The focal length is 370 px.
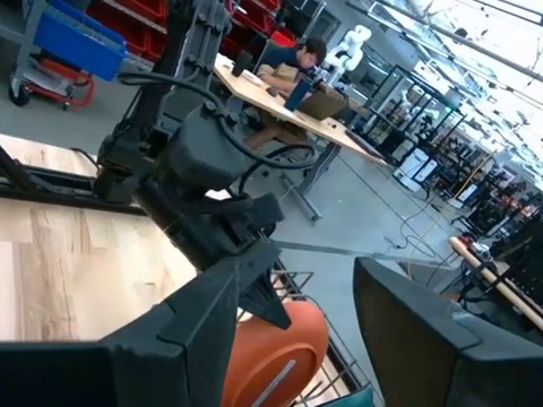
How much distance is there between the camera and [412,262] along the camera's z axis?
12.905 ft

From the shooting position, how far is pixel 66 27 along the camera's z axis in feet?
6.710

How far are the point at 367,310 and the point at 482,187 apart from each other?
5763 mm

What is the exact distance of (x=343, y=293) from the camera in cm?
263.5

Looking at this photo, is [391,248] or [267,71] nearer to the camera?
[267,71]

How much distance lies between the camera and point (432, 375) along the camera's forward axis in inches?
2.59

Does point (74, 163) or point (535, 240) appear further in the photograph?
point (535, 240)

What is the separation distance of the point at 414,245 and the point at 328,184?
1260 millimetres

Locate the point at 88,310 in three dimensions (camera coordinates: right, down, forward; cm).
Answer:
(-25.5, 14.9, 50.0)

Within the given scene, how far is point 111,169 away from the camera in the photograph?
0.641 meters

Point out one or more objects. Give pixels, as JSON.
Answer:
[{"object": "desk", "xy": [263, 93]}]

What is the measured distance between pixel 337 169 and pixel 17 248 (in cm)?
493.6

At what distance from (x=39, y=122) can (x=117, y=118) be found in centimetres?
65.9

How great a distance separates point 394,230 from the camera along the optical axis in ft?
14.713

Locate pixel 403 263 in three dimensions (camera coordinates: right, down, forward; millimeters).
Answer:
(1343, 618, 3764)

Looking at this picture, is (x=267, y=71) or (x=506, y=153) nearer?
(x=267, y=71)

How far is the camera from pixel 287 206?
3.292 m

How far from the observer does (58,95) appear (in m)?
2.286
